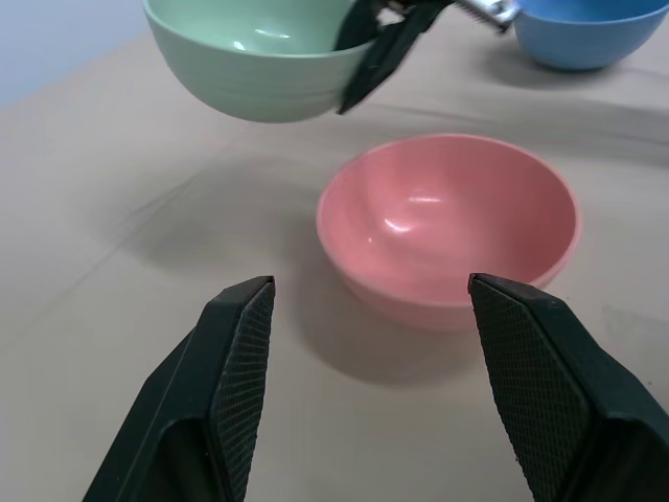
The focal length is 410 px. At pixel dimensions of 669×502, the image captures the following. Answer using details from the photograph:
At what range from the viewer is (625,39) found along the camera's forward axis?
362mm

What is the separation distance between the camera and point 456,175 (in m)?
0.270

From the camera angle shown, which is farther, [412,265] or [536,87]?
[536,87]

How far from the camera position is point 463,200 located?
268mm

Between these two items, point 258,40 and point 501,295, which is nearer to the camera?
point 501,295

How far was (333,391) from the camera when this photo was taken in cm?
20.1

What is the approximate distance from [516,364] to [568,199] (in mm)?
171

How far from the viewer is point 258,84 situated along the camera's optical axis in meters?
0.180

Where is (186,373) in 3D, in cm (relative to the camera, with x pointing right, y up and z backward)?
(-2.3, -1.9, -6.3)

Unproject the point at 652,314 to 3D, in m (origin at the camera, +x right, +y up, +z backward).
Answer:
(0.167, -0.032, -0.213)

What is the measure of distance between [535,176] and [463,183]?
4.5 centimetres

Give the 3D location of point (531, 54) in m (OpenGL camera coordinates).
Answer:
(0.194, 0.196, -0.402)

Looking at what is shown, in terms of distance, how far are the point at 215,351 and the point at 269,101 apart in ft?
0.502

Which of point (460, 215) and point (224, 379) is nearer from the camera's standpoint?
point (224, 379)

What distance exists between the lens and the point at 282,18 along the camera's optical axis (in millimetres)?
251

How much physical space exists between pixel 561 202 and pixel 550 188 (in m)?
0.013

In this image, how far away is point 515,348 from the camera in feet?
0.251

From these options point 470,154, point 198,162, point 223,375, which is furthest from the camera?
point 198,162

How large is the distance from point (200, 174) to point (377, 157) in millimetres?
169

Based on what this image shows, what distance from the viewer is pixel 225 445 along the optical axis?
6.2cm

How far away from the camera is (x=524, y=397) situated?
73mm

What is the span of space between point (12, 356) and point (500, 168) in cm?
32.0

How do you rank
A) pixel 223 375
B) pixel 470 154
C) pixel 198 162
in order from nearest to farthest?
1. pixel 223 375
2. pixel 470 154
3. pixel 198 162
